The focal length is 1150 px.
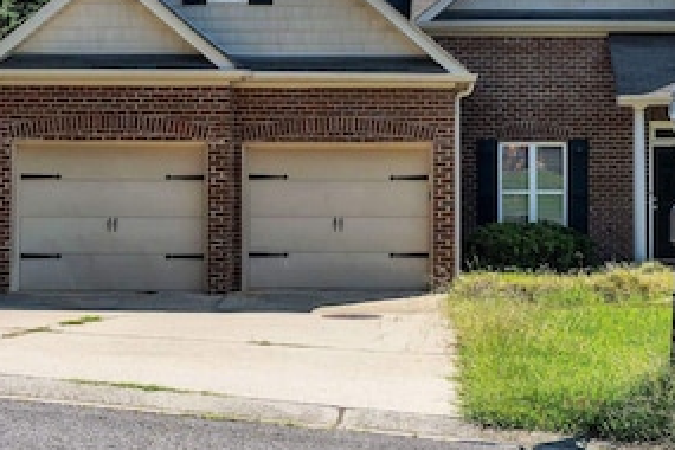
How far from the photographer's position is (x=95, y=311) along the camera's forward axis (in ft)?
49.6

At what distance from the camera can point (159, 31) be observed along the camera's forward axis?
660 inches

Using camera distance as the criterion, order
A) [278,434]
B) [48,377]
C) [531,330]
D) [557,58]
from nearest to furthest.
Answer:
[278,434] < [48,377] < [531,330] < [557,58]

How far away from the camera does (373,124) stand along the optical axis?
1679 cm

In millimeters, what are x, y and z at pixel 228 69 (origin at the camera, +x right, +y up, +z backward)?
(-1524, 2195, -16398)

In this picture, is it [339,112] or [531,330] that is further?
[339,112]

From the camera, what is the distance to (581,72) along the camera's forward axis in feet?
66.8

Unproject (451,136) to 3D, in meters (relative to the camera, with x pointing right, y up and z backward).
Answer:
(1.69, 1.32, -17.01)

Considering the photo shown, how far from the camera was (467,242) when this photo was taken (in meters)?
19.3

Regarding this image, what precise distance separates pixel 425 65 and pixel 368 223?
2509 millimetres

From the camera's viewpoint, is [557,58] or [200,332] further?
[557,58]

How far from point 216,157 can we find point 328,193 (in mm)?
1743

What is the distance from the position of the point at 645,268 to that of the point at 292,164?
563 cm

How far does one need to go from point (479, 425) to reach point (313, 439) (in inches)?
51.1

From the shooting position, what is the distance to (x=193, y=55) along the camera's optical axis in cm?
1674

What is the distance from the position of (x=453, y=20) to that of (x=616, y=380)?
40.5 ft

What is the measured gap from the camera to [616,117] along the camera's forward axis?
65.9 feet

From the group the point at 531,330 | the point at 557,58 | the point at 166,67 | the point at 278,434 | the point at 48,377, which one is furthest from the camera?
the point at 557,58

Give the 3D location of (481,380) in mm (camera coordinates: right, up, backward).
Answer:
(1235, -1319, -9839)

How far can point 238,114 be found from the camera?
17.0 metres

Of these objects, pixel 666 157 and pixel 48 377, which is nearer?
pixel 48 377

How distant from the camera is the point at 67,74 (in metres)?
16.5

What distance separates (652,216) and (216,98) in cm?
835
